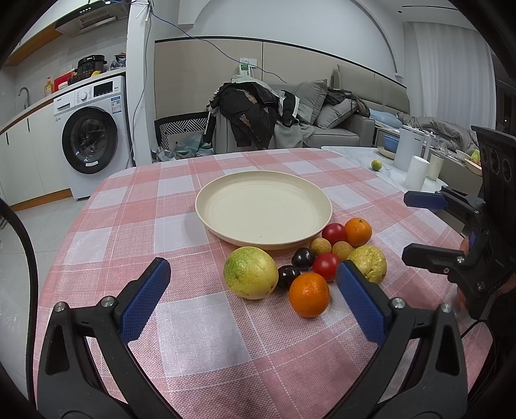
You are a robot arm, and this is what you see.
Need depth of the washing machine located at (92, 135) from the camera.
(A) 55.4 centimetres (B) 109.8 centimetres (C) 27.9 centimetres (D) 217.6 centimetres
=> (B)
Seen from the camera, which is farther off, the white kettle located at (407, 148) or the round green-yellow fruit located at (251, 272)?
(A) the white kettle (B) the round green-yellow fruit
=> (A)
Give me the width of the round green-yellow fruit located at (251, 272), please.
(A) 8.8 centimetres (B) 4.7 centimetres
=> (B)
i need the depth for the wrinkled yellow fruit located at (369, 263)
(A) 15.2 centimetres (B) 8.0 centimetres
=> (A)
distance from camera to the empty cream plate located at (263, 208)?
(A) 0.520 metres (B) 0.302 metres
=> (B)
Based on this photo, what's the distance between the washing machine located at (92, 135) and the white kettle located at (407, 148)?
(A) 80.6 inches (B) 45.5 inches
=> (A)
